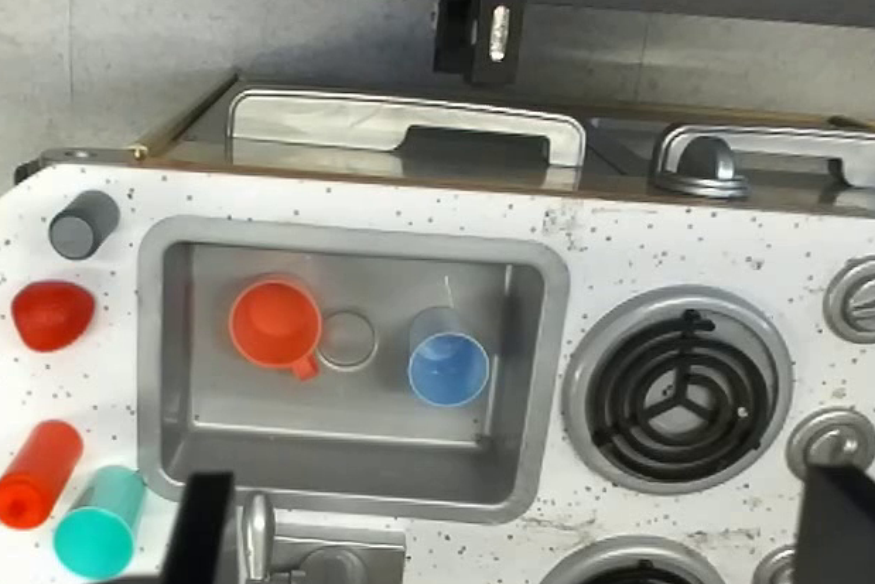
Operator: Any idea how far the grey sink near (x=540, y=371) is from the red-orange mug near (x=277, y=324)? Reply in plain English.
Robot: That's roughly 166 millimeters.
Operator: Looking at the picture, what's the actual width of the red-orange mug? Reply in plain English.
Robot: Around 58 millimeters across.
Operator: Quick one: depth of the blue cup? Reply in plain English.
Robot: Depth: 635 millimeters.
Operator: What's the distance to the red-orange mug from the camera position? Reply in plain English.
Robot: Estimated at 657 millimeters.
